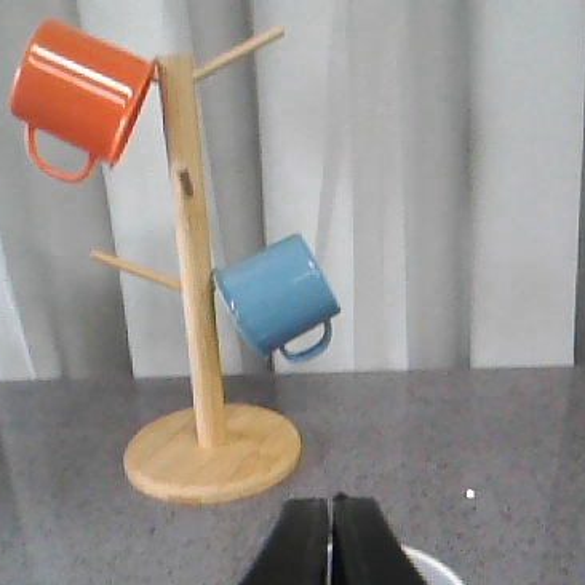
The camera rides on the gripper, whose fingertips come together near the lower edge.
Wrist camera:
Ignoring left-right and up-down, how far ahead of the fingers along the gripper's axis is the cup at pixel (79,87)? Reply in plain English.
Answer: The fingertips would draw level with the cup at pixel (79,87) after a forward move of 38 cm.
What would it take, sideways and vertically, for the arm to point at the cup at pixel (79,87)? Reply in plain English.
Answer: Getting the TCP in line with the cup at pixel (79,87) takes 15 cm left and 6 cm up.
